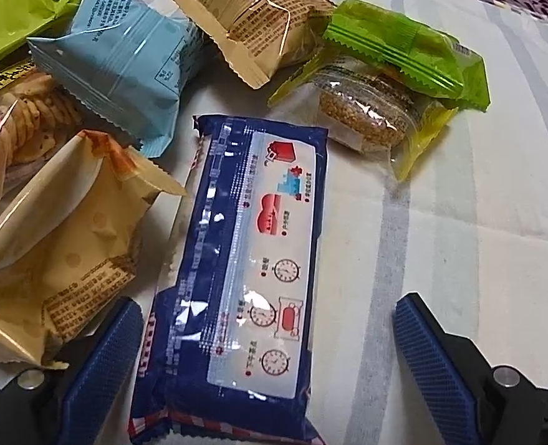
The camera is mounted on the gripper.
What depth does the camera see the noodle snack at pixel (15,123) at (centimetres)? ~12.7 cm
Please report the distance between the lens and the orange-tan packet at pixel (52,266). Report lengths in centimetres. ~10.1 cm
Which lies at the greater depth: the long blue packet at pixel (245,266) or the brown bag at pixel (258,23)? the brown bag
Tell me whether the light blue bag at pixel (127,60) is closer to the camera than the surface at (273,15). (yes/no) yes
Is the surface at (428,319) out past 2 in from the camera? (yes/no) yes
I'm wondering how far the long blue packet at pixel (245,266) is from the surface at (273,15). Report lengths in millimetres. ~109 mm
